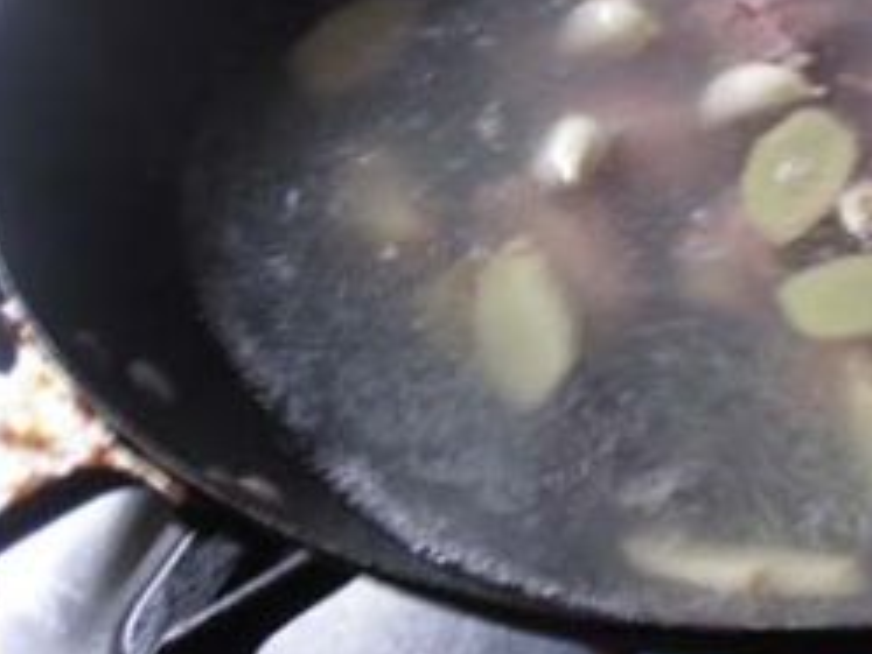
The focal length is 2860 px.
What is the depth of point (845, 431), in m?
0.561
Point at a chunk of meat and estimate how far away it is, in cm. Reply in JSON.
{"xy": [772, 19], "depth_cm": 64.4}
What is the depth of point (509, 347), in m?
0.580
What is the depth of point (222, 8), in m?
0.653
